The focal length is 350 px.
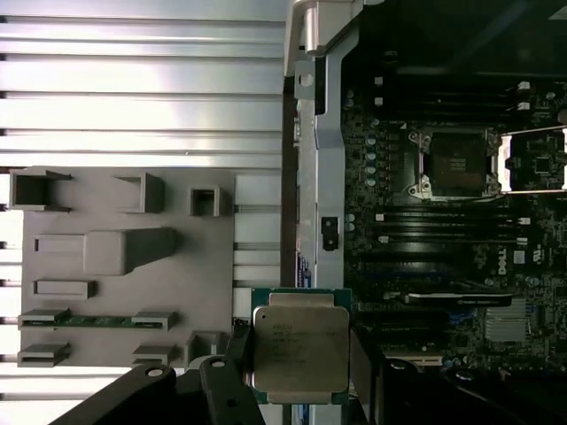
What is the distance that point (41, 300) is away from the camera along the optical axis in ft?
1.17

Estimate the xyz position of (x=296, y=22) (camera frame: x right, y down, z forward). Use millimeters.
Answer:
(10, -130, 230)

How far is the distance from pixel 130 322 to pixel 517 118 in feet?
1.47

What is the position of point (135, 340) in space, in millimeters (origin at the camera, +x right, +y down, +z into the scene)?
(-152, 126, 363)

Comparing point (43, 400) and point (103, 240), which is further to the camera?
point (43, 400)

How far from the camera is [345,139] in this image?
358 mm

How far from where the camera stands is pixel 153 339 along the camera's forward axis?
36.3 cm

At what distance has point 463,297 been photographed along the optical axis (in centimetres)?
28.9

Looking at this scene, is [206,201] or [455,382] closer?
[455,382]

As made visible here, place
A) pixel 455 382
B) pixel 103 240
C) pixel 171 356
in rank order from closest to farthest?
pixel 455 382
pixel 103 240
pixel 171 356

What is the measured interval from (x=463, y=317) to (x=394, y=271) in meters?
0.08

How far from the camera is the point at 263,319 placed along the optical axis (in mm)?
152

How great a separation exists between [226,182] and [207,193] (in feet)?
0.10

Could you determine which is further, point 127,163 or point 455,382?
point 127,163

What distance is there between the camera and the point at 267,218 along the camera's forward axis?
372mm

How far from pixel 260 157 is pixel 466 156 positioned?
0.21 m

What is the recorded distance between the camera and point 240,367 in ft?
0.38

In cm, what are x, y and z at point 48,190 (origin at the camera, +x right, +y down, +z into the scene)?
(-24.2, -2.9, 36.0)

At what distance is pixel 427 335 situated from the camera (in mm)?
356

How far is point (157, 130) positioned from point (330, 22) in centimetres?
22.9

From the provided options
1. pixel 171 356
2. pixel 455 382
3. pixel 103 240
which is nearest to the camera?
pixel 455 382

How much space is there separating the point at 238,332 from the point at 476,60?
0.34 metres

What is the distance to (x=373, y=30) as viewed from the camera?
0.919 feet
